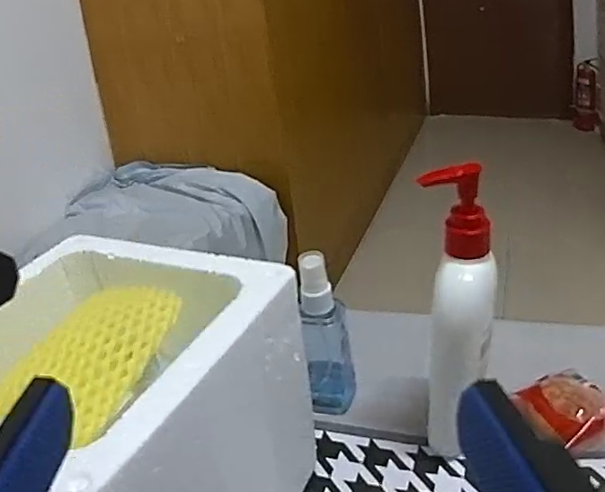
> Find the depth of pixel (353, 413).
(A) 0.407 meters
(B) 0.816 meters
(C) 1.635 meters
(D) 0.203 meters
(A) 0.407 meters
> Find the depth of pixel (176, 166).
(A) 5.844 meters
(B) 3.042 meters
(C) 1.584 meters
(C) 1.584 meters
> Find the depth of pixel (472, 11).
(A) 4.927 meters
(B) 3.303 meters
(B) 3.303 meters
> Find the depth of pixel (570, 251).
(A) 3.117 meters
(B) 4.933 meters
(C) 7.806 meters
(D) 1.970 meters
(D) 1.970 meters
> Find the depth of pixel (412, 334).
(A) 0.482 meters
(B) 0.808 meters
(A) 0.482 meters
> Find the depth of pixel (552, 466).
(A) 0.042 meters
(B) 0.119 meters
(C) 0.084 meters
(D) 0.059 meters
(C) 0.084 meters
